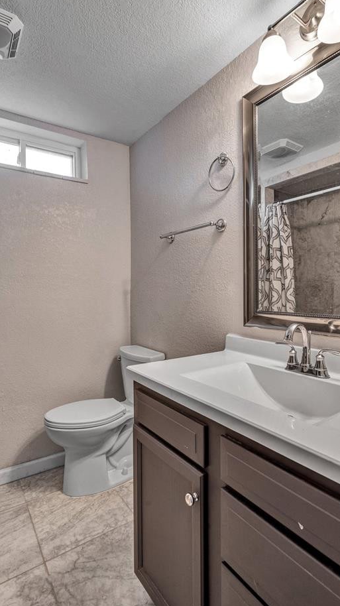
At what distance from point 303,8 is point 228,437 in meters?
1.47

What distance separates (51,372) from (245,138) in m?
1.78

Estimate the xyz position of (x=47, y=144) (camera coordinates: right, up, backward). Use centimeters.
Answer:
(-85, 110, -218)

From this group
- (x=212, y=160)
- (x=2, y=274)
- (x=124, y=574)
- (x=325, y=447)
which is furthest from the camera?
(x=2, y=274)

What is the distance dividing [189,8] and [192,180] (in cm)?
72

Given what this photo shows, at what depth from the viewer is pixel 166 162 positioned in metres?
1.98

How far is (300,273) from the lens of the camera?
4.03 feet

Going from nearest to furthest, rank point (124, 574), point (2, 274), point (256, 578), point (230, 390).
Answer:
point (256, 578) → point (230, 390) → point (124, 574) → point (2, 274)

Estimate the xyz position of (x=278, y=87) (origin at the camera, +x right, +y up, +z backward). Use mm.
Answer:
(436, 867, -1258)

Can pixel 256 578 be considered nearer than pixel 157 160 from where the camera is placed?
Yes

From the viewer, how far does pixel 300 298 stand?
1.23 metres

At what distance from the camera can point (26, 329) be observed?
6.64ft

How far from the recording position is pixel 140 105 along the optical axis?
6.13 feet

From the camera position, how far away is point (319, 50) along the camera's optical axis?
111cm

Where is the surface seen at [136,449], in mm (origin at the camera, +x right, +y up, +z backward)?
(-120, -529, -1187)

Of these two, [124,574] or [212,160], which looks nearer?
[124,574]

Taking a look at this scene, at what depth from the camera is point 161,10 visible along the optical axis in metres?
1.23

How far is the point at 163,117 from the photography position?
200 cm

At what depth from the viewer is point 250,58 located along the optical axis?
139 centimetres

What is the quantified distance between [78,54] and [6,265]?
3.92ft

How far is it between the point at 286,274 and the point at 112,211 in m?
1.50

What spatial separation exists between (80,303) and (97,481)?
109cm
